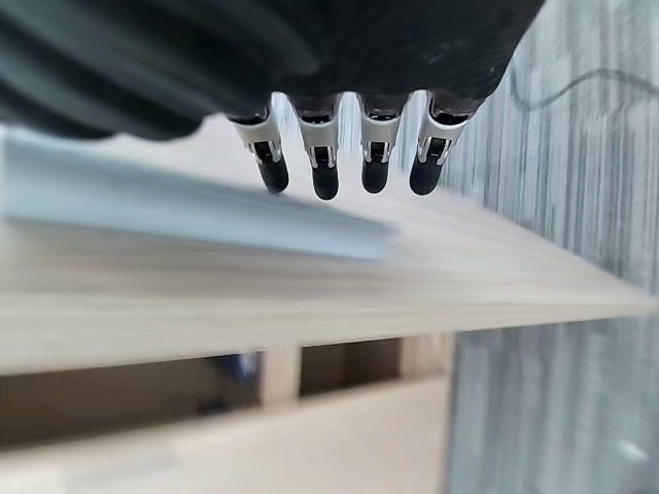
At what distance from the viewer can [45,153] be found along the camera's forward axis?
11.2 centimetres

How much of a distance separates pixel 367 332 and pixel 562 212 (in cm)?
67.3

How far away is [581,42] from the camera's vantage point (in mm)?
610

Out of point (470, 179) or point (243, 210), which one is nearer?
point (243, 210)

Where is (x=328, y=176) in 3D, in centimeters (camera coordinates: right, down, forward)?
(0.9, -4.6, 17.6)

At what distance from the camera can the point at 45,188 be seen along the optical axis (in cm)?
10.7

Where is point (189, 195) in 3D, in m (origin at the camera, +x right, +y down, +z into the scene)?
(-0.052, -0.028, 0.138)

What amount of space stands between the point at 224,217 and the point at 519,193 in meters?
0.74

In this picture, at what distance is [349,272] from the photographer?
16.3 centimetres

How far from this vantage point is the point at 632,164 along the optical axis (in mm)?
545

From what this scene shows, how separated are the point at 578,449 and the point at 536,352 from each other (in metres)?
0.17

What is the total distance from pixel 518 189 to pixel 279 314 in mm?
742

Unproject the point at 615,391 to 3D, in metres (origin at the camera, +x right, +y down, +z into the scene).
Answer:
(0.512, 0.220, 0.545)

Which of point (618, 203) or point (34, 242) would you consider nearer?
point (34, 242)

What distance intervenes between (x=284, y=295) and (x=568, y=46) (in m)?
0.83

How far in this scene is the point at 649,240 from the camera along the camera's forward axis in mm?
525

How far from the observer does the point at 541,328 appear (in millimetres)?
641

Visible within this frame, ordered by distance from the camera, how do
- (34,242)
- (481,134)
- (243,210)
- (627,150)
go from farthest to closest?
1. (481,134)
2. (627,150)
3. (243,210)
4. (34,242)

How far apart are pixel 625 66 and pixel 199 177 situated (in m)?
0.78

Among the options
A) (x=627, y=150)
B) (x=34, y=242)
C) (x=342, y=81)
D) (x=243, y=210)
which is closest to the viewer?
(x=342, y=81)

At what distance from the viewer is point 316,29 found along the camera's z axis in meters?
0.05

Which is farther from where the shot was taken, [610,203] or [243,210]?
[610,203]

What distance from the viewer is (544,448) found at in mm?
618
